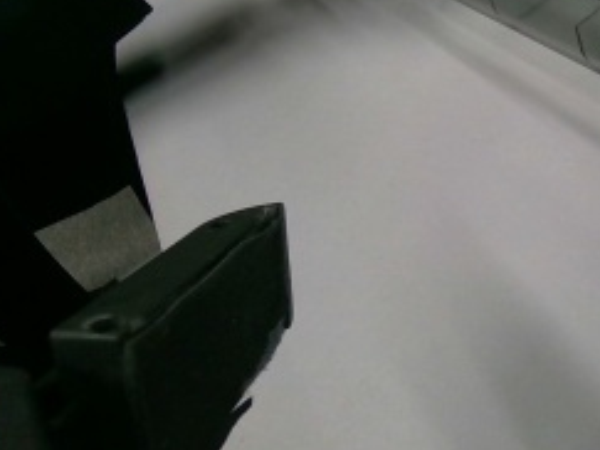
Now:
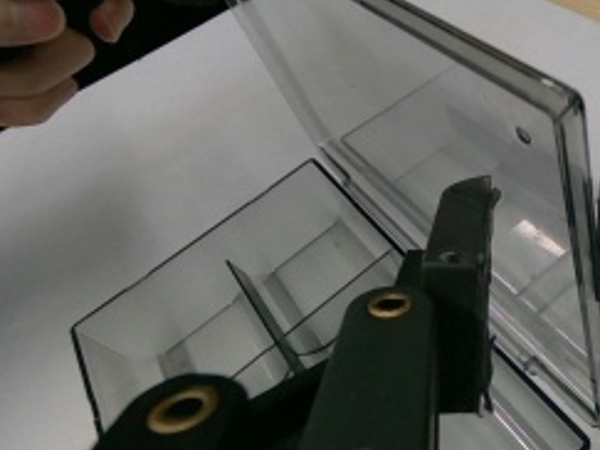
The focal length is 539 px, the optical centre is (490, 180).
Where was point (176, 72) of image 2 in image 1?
out of view
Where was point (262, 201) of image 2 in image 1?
out of view
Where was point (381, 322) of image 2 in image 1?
on the gripper
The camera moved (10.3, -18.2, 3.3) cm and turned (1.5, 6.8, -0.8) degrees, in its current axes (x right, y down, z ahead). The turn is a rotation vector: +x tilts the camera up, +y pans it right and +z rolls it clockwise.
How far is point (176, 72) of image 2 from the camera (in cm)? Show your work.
In image 1: out of view, so can't triangulate
Depth by eye ≈ 43.9 cm
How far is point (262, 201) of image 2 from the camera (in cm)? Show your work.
In image 1: out of view, so can't triangulate
Depth by eye ≈ 25.1 cm
